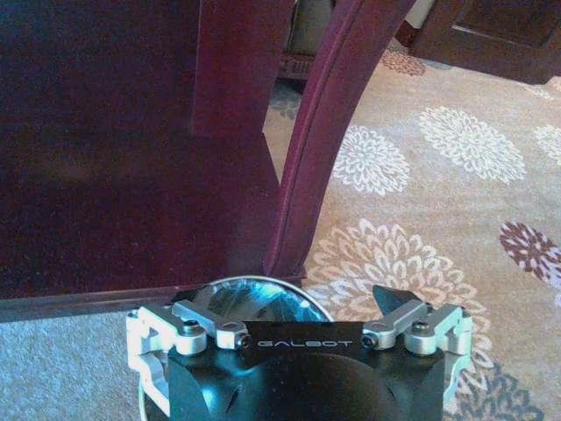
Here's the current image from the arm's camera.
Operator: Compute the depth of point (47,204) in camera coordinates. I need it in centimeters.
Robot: 65 centimeters
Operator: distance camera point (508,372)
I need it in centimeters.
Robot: 73 centimeters
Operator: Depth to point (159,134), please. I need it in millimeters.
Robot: 826 millimeters
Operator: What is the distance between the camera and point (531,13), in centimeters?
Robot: 163 centimeters
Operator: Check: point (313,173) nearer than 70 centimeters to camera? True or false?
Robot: true
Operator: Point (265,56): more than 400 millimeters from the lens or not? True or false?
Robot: true
